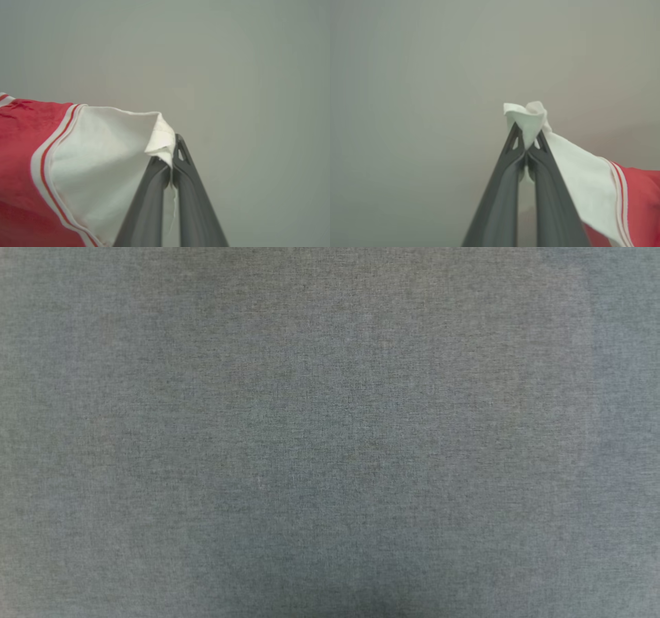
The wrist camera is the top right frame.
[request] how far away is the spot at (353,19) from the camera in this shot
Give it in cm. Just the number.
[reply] 23.9
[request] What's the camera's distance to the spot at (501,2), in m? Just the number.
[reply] 0.235
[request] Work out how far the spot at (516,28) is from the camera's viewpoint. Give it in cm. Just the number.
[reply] 25.2
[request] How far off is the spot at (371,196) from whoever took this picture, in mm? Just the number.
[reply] 377
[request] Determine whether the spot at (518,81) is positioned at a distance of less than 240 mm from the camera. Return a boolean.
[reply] False
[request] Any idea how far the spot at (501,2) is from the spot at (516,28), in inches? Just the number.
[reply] 1.5
